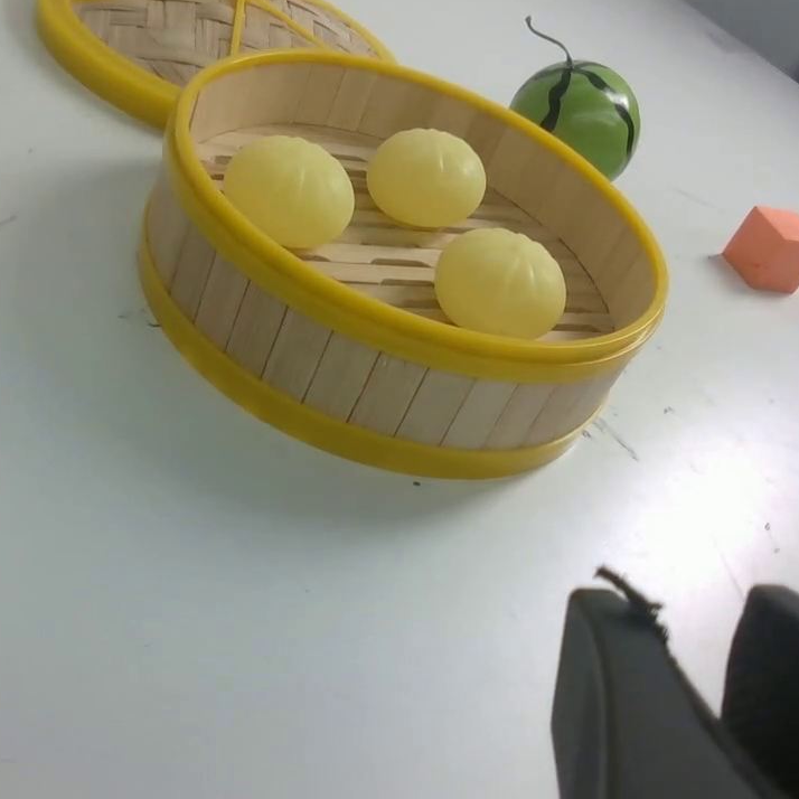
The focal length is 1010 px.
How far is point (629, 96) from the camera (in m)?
0.551
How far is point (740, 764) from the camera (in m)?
0.084
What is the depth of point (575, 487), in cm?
41.7
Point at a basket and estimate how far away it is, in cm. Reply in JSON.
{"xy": [315, 330], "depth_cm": 35.4}
